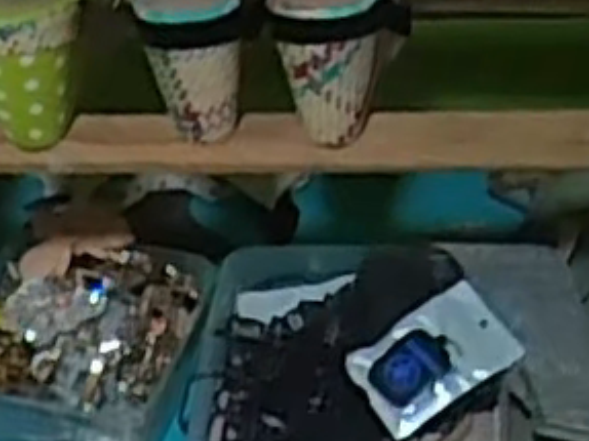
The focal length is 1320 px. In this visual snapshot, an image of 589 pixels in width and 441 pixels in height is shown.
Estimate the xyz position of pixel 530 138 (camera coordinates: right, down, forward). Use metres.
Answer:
(0.130, -0.045, 0.731)

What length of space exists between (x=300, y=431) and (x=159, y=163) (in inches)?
7.56

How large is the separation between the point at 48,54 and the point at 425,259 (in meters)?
0.32

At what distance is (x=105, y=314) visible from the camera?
888 millimetres

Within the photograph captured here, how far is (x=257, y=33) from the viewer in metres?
0.82

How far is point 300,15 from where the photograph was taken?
2.214 ft

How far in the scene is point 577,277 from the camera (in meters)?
0.91

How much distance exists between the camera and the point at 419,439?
0.82 m

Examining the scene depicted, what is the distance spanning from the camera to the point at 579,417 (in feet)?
2.73

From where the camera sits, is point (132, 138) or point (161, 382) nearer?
point (132, 138)

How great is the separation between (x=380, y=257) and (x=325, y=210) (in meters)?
0.16

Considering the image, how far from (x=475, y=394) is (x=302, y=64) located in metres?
0.25

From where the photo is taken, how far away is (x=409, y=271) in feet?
2.96

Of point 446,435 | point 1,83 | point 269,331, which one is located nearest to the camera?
point 1,83

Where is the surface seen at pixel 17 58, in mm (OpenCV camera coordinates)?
(-148, -86, 696)

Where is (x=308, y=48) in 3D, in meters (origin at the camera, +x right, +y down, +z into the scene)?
(0.007, -0.090, 0.684)

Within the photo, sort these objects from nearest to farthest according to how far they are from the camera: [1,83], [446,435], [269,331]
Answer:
1. [1,83]
2. [446,435]
3. [269,331]

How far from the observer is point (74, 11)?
2.346 ft

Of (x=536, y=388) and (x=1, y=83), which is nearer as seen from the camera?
(x=1, y=83)

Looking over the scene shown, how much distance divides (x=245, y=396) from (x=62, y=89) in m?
0.24

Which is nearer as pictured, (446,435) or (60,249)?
(446,435)

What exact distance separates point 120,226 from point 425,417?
10.46 inches

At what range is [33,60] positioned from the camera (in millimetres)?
699
